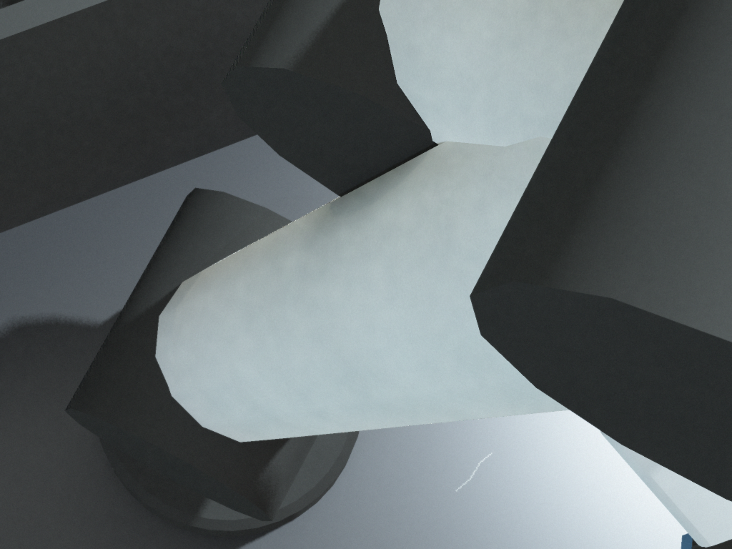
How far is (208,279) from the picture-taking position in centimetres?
62.4

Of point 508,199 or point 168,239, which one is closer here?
point 508,199

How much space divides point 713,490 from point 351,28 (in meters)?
0.153

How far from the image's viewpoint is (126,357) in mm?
682

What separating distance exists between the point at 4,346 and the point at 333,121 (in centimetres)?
42.1

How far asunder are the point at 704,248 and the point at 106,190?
24.55 inches

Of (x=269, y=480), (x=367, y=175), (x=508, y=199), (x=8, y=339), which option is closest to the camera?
(x=508, y=199)

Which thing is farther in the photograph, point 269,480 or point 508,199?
point 269,480

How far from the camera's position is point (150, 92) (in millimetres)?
747

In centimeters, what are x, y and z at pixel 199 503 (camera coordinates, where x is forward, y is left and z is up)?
(78.9, 6.8, -9.3)

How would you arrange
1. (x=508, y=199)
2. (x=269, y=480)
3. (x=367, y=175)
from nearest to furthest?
(x=508, y=199) → (x=367, y=175) → (x=269, y=480)

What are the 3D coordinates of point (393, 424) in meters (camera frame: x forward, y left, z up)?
(0.495, -0.007, -0.038)

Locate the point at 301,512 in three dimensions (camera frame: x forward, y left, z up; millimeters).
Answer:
(812, 27, -99)

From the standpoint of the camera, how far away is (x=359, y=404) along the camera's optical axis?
482 millimetres

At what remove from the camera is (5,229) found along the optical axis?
841 millimetres

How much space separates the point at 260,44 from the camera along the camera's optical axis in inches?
17.33

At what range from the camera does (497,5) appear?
35.8 centimetres

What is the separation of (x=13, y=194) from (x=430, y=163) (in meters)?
0.424

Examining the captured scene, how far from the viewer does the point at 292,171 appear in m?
0.859

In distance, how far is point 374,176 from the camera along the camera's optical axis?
468 mm

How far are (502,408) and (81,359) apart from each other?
1.469 ft

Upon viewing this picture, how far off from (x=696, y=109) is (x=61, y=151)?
0.543 meters

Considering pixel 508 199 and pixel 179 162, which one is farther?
pixel 179 162
